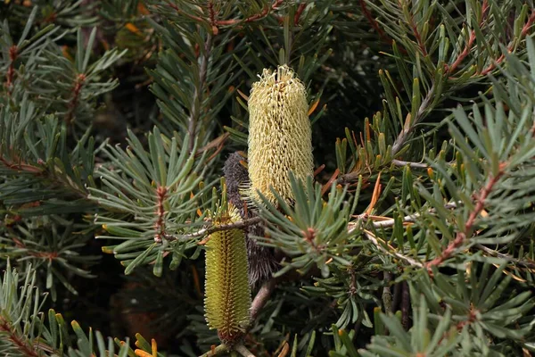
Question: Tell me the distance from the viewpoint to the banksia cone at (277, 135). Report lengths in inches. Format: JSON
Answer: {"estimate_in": 28.9}

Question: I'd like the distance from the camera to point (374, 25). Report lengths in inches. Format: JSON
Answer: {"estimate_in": 35.7}

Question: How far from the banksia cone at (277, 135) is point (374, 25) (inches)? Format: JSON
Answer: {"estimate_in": 8.8}

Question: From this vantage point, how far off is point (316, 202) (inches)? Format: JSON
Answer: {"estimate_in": 25.4}

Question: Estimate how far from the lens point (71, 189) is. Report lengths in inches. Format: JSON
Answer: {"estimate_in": 35.6}

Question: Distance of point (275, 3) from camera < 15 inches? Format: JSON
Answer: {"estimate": false}

